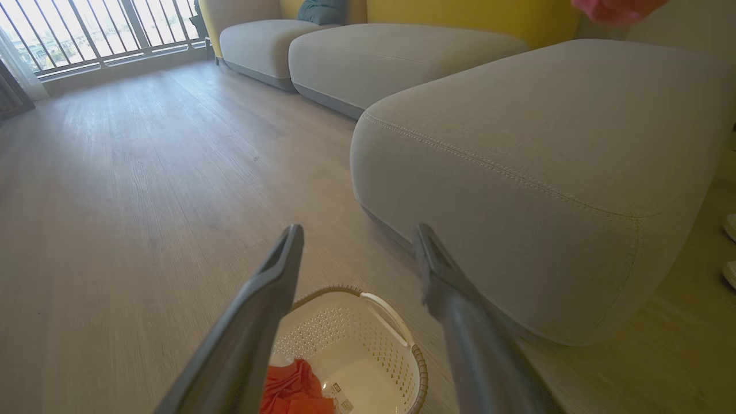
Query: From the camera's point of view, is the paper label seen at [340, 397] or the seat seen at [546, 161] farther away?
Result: The paper label.
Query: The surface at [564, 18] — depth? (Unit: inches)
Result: 41.6 in.
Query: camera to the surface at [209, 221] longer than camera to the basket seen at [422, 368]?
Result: Yes.
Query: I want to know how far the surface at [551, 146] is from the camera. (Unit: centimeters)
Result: 37.8 cm.
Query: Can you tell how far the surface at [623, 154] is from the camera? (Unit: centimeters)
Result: 34.7 cm.
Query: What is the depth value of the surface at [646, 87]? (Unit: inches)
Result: 19.2 in.
